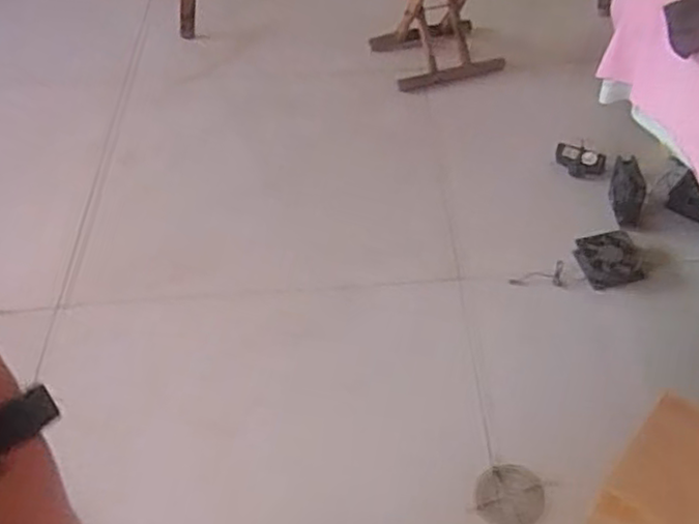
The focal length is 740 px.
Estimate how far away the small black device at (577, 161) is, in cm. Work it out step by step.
Edges: (555, 159), (607, 165)
Real size ≈ 12.3 cm
Size in the image = √((607 - 555)² + (165 - 159)²) = 52 px
Distance from the camera = focal length × real size / size in the image = 740 × 12.3 / 52 = 175.0 cm
